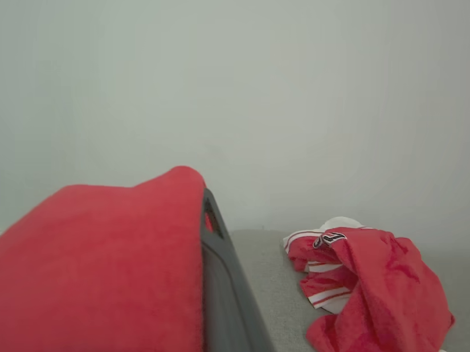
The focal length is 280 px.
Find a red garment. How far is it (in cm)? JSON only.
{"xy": [393, 323], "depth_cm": 27.7}
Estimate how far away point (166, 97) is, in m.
0.591
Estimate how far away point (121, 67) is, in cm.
58.1
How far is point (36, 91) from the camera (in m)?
0.638
